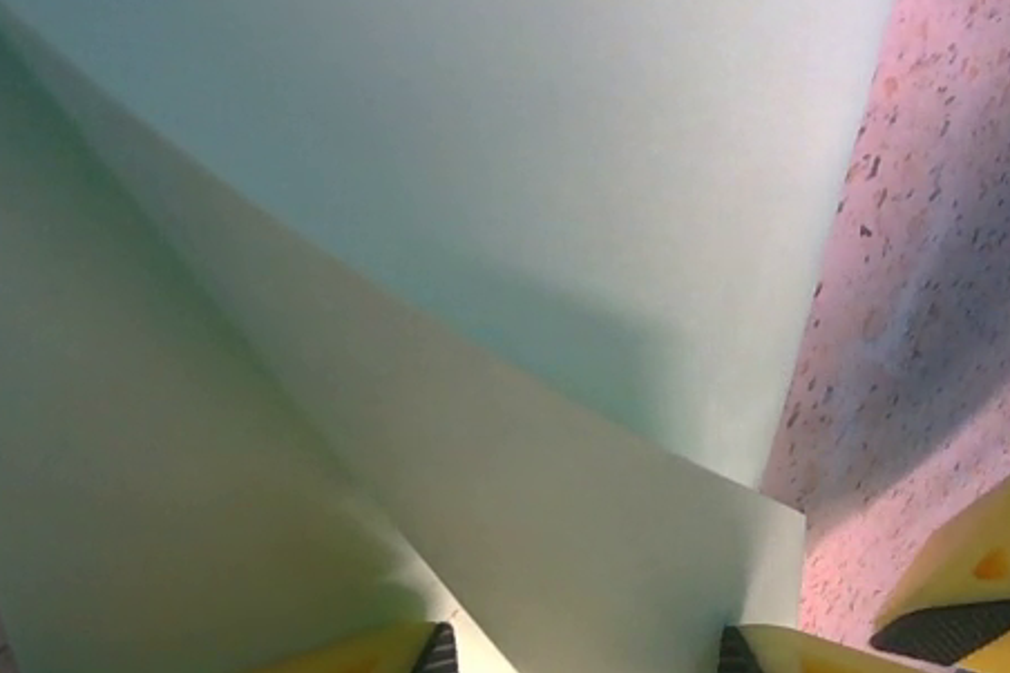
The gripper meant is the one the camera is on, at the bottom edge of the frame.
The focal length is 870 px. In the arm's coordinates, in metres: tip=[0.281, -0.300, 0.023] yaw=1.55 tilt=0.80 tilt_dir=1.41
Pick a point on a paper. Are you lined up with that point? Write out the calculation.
Paper: pixel (486, 148)
Spot straight below the gripper: (586, 665)
Gap right in the image ≈ 0.000 m
Gap up in the image ≈ 0.055 m
Image right, in the arm's axes = (cos(yaw), sin(yaw)) = (cos(1.55), sin(1.55)) = (0.021, 1.000)
Image up, in the arm's axes = (-sin(yaw), cos(yaw)) = (-1.000, 0.021)
Move = gap right × image right + gap up × image up = 0.000 × (0.021, 1.000) + 0.055 × (-1.000, 0.021) = (-0.055, 0.001) m
New position = tip + move = (0.281, -0.300) + (-0.055, 0.001) = (0.226, -0.299) m
Distance to move = √((-0.055)² + 0.001²) = 0.055 m
Lined up (within 0.02 m)? 0.055 ≥ 0.02, so no
